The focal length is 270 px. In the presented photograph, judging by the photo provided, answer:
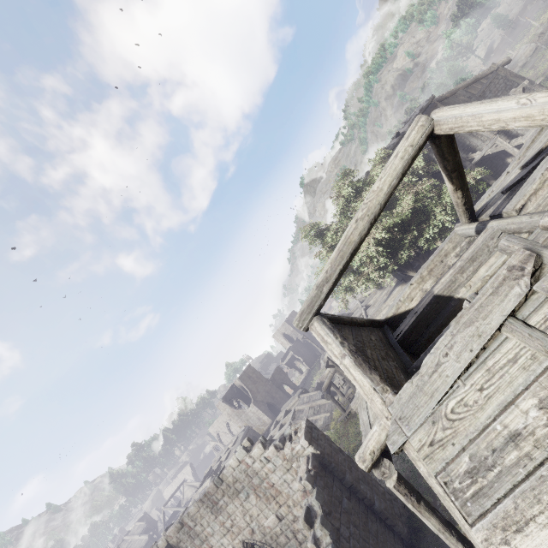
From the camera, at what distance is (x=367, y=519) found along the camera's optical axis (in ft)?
33.8

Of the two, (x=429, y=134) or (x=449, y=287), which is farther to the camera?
(x=449, y=287)

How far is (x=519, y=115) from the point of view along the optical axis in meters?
3.86

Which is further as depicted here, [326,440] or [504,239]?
[326,440]

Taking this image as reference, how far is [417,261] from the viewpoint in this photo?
18188 mm

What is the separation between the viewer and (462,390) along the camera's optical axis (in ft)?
10.5

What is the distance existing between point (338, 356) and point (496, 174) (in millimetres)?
25479

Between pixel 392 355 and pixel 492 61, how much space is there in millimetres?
112033

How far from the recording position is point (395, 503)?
37.8ft

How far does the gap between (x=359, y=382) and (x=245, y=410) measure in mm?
42812

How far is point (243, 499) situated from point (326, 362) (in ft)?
33.6

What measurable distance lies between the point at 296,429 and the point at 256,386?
33916 millimetres

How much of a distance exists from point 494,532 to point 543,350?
173 centimetres

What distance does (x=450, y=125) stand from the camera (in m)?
4.88

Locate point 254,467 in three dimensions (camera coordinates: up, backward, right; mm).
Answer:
(-8632, -12195, -857)

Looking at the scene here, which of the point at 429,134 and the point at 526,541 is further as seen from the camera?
the point at 429,134

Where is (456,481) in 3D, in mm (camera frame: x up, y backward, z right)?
(-2188, -2887, 1926)

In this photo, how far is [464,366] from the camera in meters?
3.24

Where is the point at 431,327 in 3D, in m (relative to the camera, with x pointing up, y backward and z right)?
(-1.50, -7.67, 4.40)

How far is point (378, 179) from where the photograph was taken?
5660mm

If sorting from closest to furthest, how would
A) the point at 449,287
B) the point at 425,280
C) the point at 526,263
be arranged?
the point at 526,263 → the point at 449,287 → the point at 425,280

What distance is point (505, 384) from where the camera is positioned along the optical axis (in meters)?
2.91

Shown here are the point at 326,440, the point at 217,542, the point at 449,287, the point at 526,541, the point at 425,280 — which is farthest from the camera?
the point at 217,542
